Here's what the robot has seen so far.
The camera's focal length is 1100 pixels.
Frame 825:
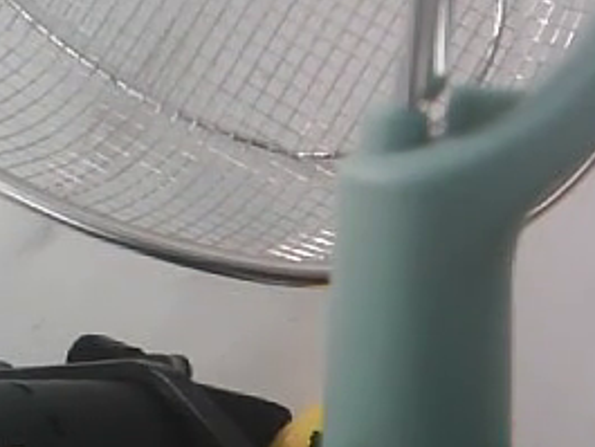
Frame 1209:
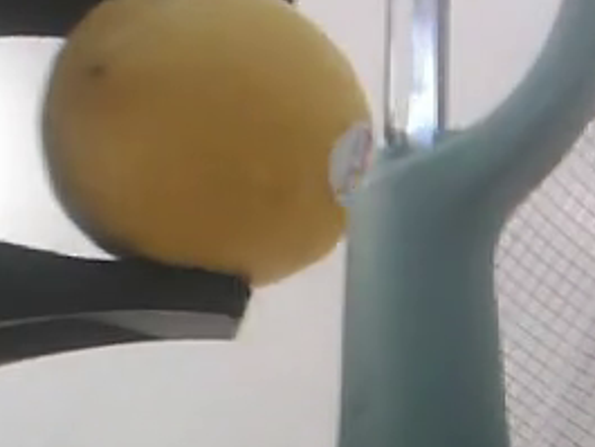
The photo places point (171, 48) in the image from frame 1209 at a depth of 18.7 cm.
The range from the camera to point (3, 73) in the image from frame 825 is 38.3 cm.
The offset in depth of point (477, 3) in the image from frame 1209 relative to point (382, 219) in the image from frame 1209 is 39.2 cm.
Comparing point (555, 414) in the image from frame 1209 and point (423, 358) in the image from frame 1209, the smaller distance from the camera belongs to point (423, 358) in the image from frame 1209.
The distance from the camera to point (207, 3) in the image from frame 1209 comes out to 19.4 cm.
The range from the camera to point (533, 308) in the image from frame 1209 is 38.8 cm.
